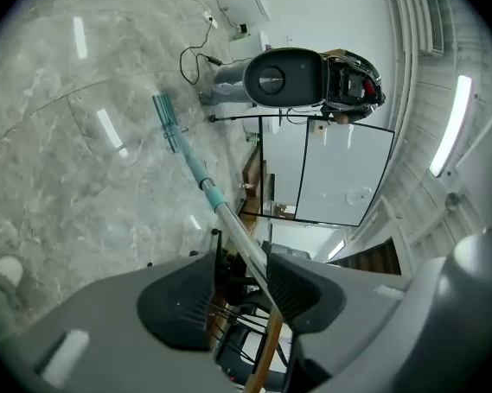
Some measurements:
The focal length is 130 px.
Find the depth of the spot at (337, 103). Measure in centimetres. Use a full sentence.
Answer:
The camera sees the spot at (337, 103) at a depth of 58.4 centimetres.
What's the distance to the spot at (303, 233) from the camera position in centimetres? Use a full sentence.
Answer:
Judging by eye, the spot at (303, 233) is 407.0 centimetres from the camera.
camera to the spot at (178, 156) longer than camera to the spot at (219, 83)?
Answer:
No
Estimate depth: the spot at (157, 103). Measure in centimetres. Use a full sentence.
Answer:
The depth of the spot at (157, 103) is 53.5 centimetres.
